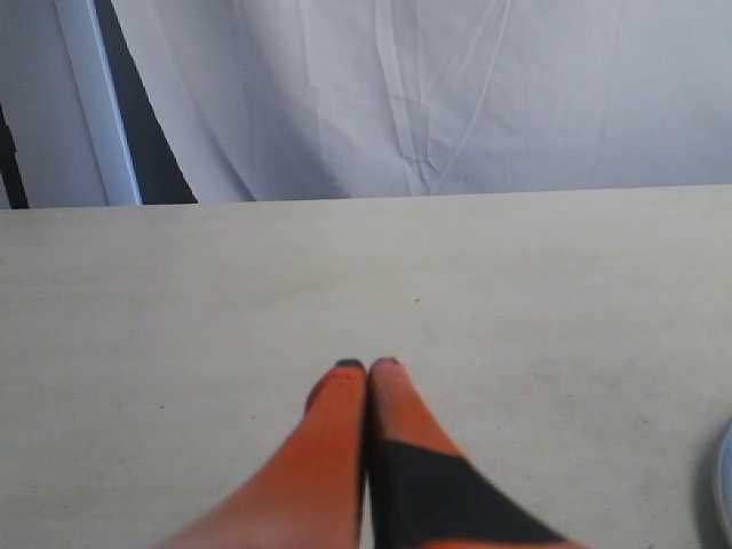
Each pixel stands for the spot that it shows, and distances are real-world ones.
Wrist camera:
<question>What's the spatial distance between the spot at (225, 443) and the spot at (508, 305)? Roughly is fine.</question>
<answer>~25 cm</answer>
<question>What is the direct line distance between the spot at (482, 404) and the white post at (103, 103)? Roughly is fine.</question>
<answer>~62 cm</answer>
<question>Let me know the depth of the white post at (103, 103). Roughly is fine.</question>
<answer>~73 cm</answer>
